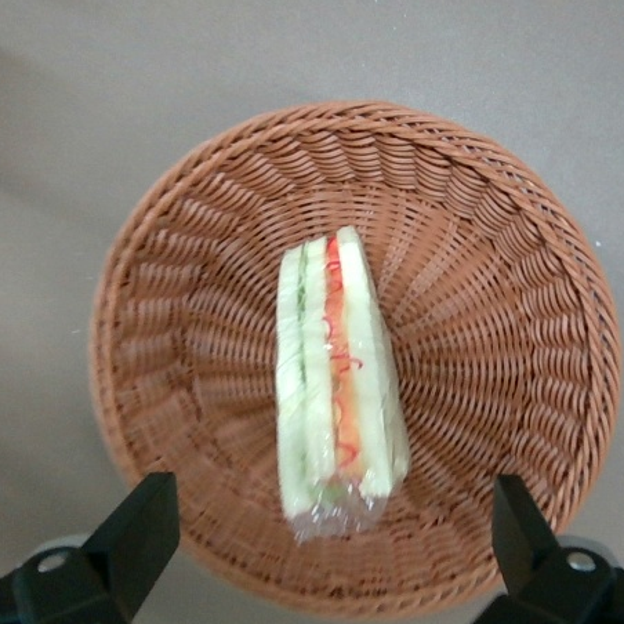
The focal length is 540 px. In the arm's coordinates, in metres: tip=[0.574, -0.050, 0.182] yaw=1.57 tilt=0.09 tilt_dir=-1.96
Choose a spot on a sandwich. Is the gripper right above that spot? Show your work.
Sandwich: at (334, 387)
Where the gripper would land: (364, 408)
Error right in the picture ≈ -0.014 m
Error up in the picture ≈ 0.007 m
Picture right, in the arm's axes = (cos(yaw), sin(yaw)) = (cos(1.57), sin(1.57)) = (0.001, 1.000)
Picture up, in the arm's axes = (-sin(yaw), cos(yaw)) = (-1.000, 0.001)
Move = error right × picture right + error up × picture up = -0.014 × (0.001, 1.000) + 0.007 × (-1.000, 0.001) = (-0.007, -0.014) m
New position = tip + move = (0.574, -0.050) + (-0.007, -0.014) = (0.567, -0.064) m
Length of the move = √((-0.007)² + (-0.014)²) = 0.016 m
Lined up (within 0.02 m)? 0.016 < 0.02, so yes
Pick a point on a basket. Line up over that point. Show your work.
Basket: at (512, 249)
Where the gripper would land: (364, 408)
Error right in the picture ≈ 0.077 m
Error up in the picture ≈ 0.067 m
Picture right, in the arm's axes = (cos(yaw), sin(yaw)) = (cos(1.57), sin(1.57)) = (0.001, 1.000)
Picture up, in the arm's axes = (-sin(yaw), cos(yaw)) = (-1.000, 0.001)
Move = error right × picture right + error up × picture up = 0.077 × (0.001, 1.000) + 0.067 × (-1.000, 0.001) = (-0.067, 0.077) m
New position = tip + move = (0.574, -0.050) + (-0.067, 0.077) = (0.507, 0.027) m
Length of the move = √((-0.067)² + 0.077²) = 0.102 m
Lined up to begin with (within 0.02 m)? 0.102 ≥ 0.02, so no
